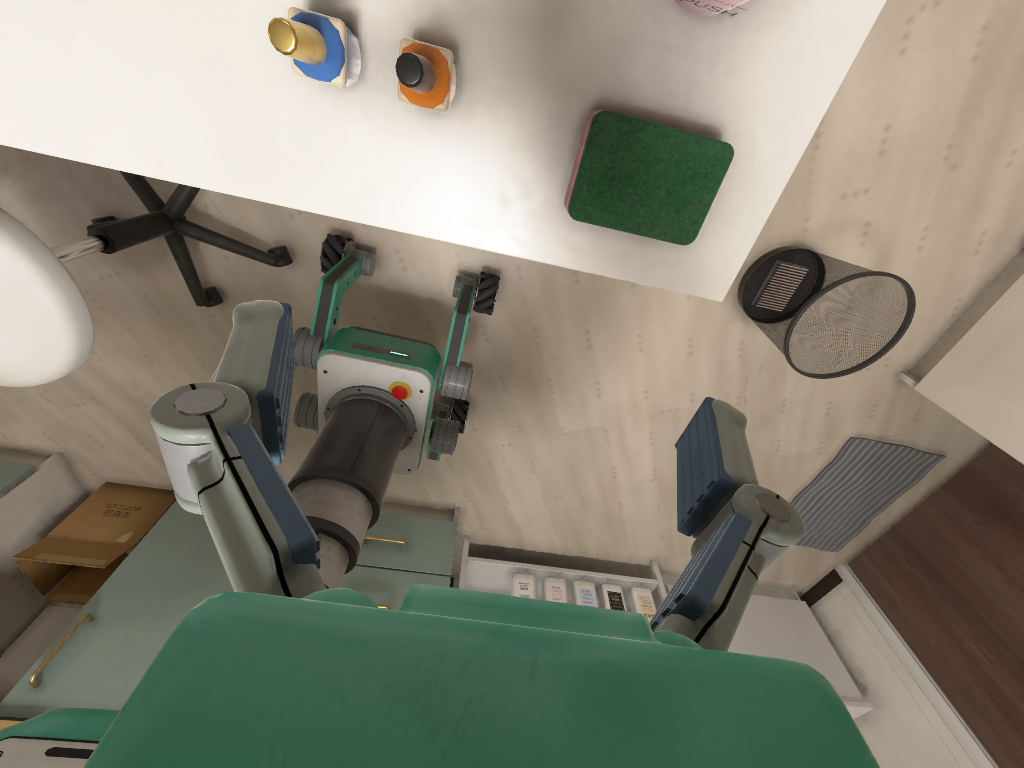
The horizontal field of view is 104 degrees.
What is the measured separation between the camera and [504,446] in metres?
1.466

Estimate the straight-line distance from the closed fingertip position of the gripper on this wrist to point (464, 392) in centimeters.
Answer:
78.8

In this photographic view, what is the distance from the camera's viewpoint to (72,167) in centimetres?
95.6

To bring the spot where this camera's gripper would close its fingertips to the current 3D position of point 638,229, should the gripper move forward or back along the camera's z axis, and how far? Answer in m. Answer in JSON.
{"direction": "forward", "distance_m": 0.152}

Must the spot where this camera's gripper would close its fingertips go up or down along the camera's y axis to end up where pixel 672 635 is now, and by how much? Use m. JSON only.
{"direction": "down", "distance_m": 0.039}

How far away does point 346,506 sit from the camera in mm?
634

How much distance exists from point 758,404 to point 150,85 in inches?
61.47

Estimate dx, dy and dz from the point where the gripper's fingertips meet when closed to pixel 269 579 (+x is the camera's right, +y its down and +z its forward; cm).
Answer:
(-3.3, 2.9, -6.9)

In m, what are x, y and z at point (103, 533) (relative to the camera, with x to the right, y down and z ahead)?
(-1.452, 0.531, 1.413)

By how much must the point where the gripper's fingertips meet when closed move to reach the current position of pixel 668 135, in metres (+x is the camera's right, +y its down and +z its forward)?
(0.099, -0.154, 0.120)

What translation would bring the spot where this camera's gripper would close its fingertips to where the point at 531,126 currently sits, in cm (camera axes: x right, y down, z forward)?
(1.5, -17.5, 14.4)

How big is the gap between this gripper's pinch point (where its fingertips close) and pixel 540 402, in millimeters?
1231

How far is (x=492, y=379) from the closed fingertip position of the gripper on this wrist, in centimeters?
117.4

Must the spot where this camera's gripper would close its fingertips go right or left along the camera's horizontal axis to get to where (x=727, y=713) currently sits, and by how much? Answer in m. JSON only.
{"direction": "right", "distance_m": 0.024}

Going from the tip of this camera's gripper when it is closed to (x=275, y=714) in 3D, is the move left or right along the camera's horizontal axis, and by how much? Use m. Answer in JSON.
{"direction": "left", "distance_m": 0.017}

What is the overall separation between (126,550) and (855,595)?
295.1 centimetres

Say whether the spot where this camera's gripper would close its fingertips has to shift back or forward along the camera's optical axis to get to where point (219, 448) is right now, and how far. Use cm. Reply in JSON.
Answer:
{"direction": "back", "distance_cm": 5.9}

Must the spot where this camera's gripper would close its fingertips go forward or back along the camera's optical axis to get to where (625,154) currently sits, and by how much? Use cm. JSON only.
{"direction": "forward", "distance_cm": 12.6}

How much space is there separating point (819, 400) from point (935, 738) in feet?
4.385

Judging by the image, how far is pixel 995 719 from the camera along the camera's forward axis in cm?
132.1
